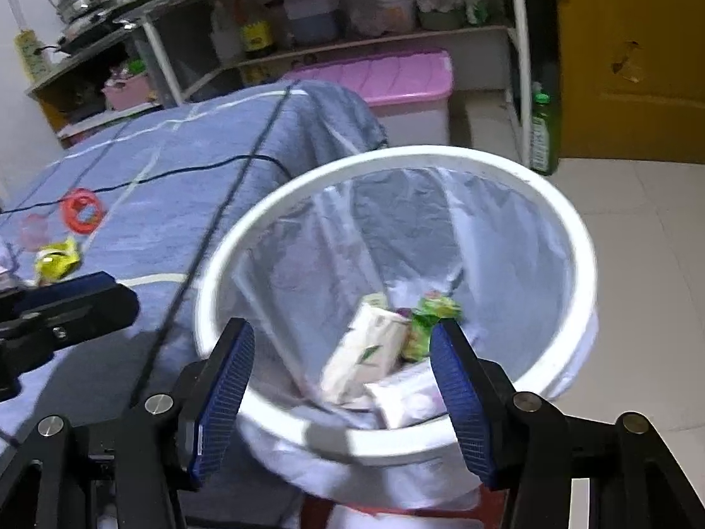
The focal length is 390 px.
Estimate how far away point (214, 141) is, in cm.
42.1
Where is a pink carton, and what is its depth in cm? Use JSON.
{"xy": [408, 401], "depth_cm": 21.7}
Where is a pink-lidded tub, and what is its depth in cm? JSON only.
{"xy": [392, 78], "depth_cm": 95.6}
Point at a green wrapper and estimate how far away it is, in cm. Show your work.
Location: (437, 309)
Endpoints: (401, 353), (451, 297)
Size in the image = √((451 − 401)² + (353 − 297)²) = 75 px
Real size ≈ 6.2 cm
Depth = focal length × real size / size in the image = 390 × 6.2 / 75 = 32.2 cm
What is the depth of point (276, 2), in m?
1.132
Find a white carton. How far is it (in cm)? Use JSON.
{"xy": [365, 351], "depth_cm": 29.7}
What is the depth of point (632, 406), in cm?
49.2
